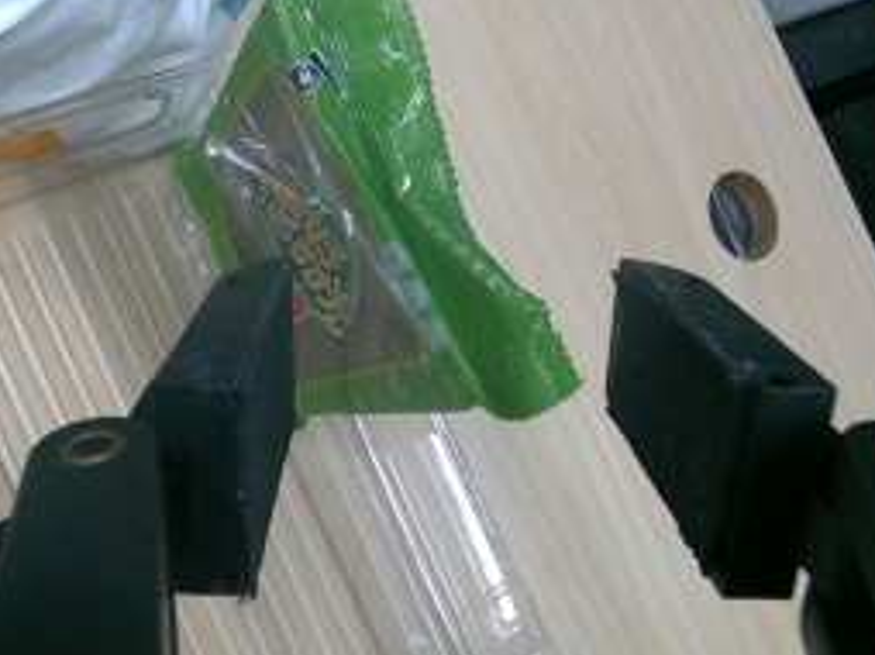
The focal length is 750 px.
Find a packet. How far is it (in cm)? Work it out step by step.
Pixel: (315, 170)
Opposite edges: (262, 15), (437, 409)
Size in pixels = sqrt((437 - 262)^2 + (409 - 15)^2) = 431 px
Actual size ≈ 10.5 cm
Distance = focal length * actual size / size in pixels = 750 * 10.5 / 431 = 18.3 cm
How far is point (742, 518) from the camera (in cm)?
7.3
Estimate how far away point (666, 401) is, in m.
0.087
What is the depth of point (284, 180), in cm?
21.0
